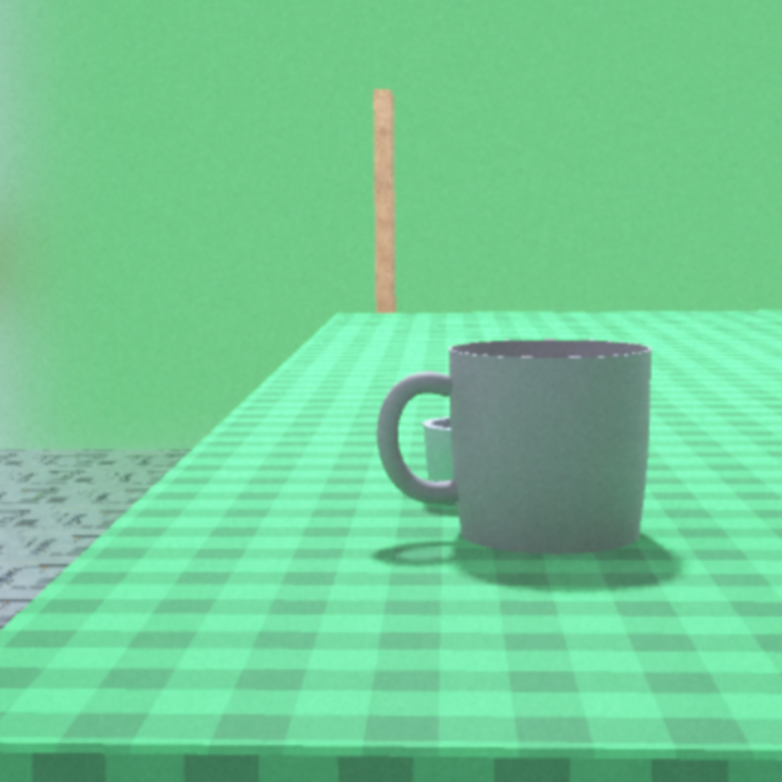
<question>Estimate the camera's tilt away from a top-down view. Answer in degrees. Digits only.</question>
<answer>83</answer>
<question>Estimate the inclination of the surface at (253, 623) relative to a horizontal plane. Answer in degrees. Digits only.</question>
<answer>0</answer>
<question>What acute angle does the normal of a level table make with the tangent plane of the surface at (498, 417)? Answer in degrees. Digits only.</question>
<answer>1</answer>
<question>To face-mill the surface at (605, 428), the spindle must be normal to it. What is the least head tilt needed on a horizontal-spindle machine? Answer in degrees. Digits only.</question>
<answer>2</answer>
